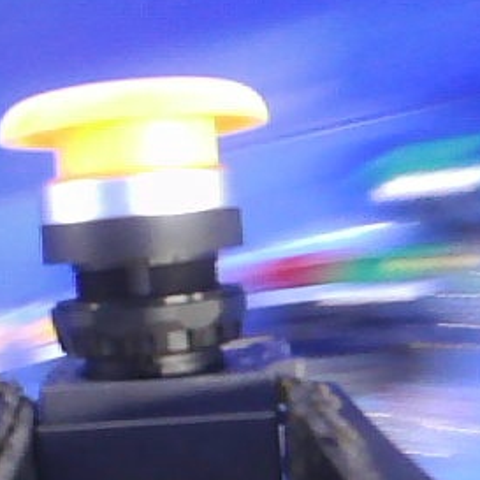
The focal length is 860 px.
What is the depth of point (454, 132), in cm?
36.5
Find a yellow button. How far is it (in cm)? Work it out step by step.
Location: (115, 127)
Edges: (128, 79), (136, 170)
Apparent span = √((136 - 128)² + (170 - 79)²) = 91 px
Real span ≈ 1.2 cm
Distance = focal length × real span / apparent span = 860 × 1.2 / 91 = 11.3 cm
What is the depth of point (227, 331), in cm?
11.9
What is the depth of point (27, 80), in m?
0.29
